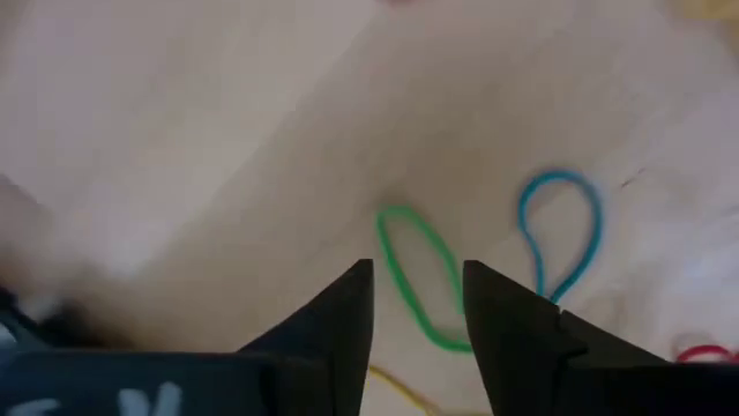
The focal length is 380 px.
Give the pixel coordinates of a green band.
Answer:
[417, 277]

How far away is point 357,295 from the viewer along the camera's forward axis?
0.080 m

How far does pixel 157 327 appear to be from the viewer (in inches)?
7.18

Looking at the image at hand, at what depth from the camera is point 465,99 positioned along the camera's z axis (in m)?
0.132

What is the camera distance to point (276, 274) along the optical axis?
0.165 m

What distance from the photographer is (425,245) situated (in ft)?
0.504

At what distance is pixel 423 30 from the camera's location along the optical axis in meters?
0.126

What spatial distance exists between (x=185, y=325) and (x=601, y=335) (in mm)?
178

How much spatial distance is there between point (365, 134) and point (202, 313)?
11.6cm

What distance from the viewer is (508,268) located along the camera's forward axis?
15.3 centimetres

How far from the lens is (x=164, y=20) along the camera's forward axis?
132 mm

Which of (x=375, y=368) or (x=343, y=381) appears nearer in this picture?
(x=343, y=381)

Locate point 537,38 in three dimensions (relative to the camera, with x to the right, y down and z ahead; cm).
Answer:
(5.5, -5.8, 12.3)

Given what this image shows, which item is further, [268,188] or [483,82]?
[268,188]

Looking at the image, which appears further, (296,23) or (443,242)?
(443,242)

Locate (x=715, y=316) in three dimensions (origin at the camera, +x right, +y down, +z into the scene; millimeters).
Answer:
(142, 43, 153)

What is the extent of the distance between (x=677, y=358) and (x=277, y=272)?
0.589 ft

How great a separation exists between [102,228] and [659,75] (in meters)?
0.227
